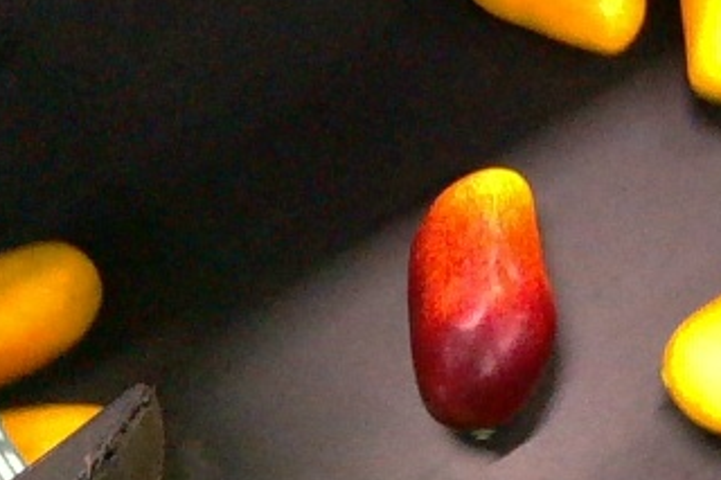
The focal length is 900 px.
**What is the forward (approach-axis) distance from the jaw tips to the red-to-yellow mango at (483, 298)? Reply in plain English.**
Moving straight along its axis, the tool tip reaches the level of the red-to-yellow mango at (483, 298) after 0.222 metres.

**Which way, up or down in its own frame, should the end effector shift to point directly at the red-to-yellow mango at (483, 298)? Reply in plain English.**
In the gripper's frame, the vertical direction toward the red-to-yellow mango at (483, 298) is down.

